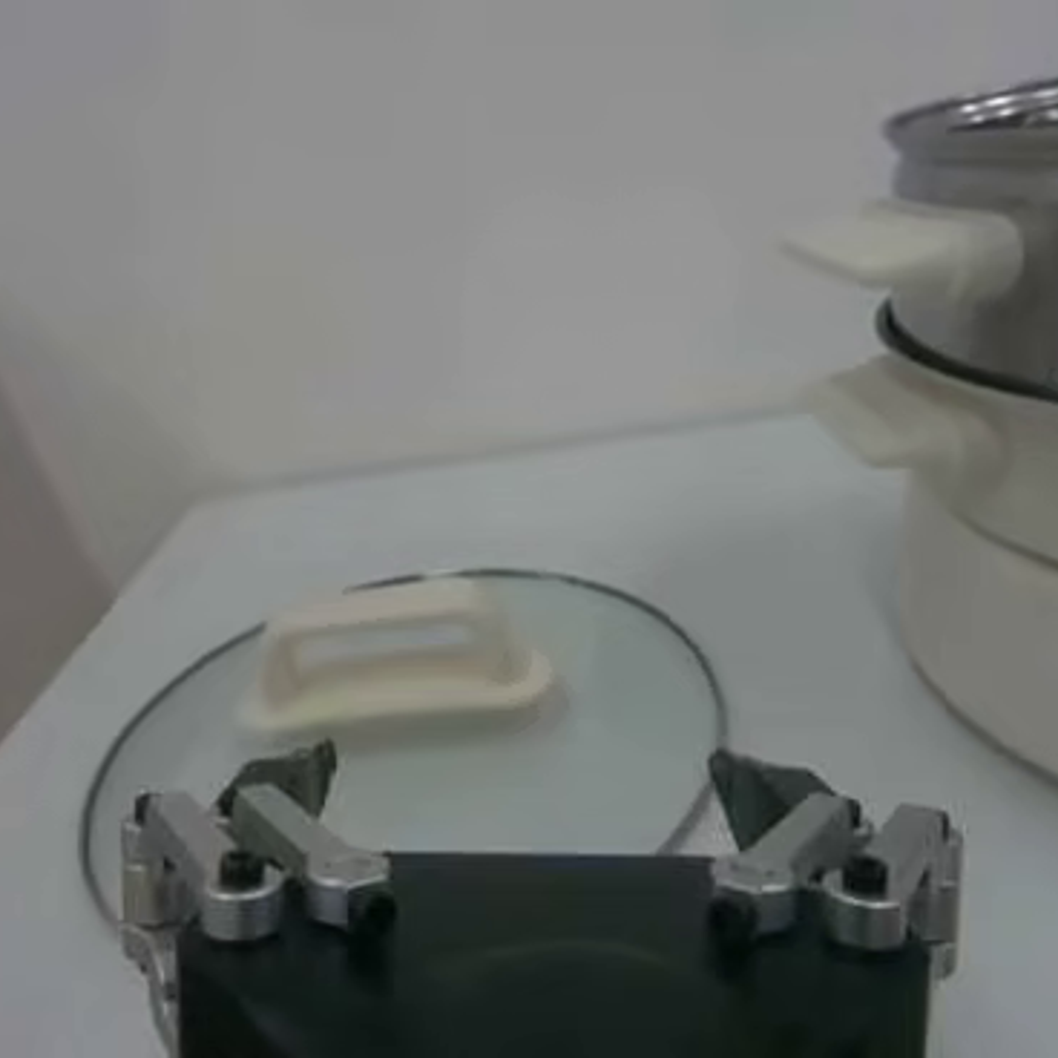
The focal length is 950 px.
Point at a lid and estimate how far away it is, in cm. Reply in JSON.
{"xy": [573, 777], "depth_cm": 38.3}
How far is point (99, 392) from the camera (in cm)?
72.3
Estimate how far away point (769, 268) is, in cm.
65.0
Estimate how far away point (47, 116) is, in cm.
64.1
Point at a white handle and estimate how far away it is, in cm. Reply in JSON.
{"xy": [909, 248], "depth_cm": 27.9}
